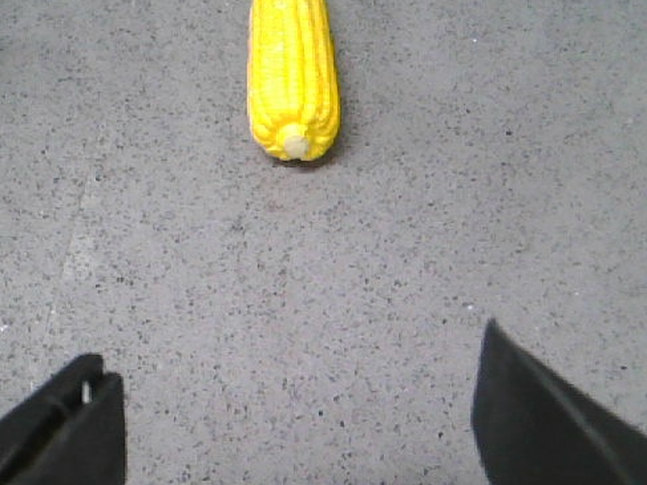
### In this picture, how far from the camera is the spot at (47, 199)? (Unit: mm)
341

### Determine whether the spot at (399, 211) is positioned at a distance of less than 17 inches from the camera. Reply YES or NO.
YES.

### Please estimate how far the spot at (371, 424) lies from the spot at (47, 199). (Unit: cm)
20.3

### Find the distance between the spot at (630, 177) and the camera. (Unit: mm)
373

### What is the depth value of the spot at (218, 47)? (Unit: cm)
41.3

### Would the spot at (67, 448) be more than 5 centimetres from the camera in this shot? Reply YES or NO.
YES.

